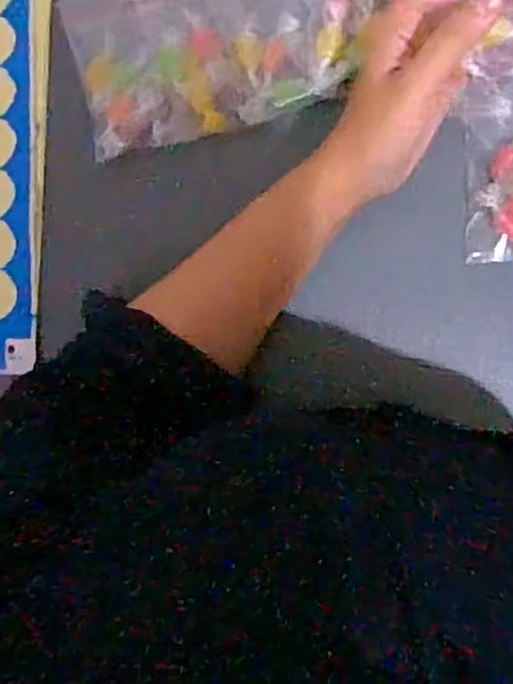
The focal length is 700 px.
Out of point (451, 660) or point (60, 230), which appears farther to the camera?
point (60, 230)

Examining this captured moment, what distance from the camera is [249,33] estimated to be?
1.263 feet

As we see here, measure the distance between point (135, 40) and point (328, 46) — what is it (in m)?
0.111

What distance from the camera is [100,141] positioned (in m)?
0.405

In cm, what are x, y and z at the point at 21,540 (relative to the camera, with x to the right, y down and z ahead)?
(-11.3, 9.6, 34.3)

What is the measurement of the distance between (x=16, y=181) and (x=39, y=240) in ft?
0.124

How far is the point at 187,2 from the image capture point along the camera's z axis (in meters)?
0.394

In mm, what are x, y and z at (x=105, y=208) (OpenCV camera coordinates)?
(-87, -77, 406)

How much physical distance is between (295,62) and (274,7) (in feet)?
0.112

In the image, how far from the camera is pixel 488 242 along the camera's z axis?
1.260ft

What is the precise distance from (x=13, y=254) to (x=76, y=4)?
15.0 centimetres

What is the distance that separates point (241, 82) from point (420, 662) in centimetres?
32.6

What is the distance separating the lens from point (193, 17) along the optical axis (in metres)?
0.392

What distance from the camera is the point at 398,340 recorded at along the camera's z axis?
424 mm

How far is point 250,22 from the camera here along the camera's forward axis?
1.265ft

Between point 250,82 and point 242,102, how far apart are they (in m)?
0.012

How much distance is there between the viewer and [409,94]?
1.000 ft

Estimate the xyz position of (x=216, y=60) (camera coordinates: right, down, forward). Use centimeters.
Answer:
(-2.2, -15.7, 38.9)

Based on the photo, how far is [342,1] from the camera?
1.244 feet
